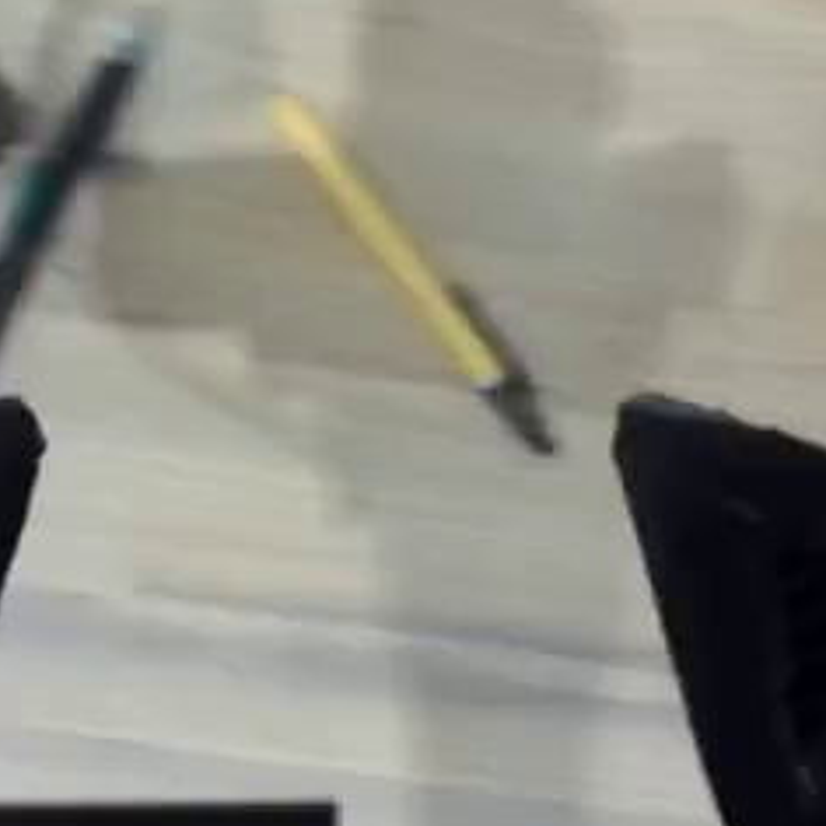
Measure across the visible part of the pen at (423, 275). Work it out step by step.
True span ≈ 14.3 cm
Edge pixels: (284, 96), (556, 448)
Apparent span = sqrt((556 - 284)^2 + (448 - 96)^2) = 445 px
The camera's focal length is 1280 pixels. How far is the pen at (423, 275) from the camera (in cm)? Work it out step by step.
Distance = focal length * true span / apparent span = 1280 * 14.3 / 445 = 41.1 cm
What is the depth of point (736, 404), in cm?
42.0
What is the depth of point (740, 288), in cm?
40.8
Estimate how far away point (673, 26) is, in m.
0.382
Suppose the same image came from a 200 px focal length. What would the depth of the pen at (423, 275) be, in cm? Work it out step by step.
Distance = focal length * true span / apparent span = 200 * 14.3 / 445 = 6.4 cm
